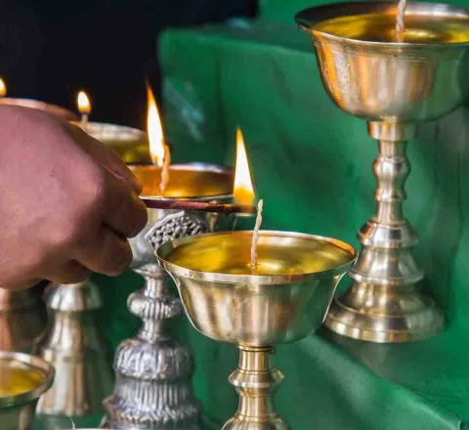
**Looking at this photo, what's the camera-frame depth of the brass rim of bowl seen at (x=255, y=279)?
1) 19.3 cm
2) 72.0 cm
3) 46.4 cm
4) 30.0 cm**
2)

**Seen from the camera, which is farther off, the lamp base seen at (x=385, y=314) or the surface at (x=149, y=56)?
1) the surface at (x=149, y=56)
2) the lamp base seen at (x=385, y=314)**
1)

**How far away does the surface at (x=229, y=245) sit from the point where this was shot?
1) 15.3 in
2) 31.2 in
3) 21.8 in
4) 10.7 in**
2)

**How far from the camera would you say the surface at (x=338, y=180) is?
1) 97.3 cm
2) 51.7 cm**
1)

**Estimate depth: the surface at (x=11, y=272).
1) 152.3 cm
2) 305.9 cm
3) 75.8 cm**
3)

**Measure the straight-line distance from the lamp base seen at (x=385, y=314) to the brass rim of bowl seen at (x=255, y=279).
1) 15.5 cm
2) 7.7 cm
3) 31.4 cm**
1)

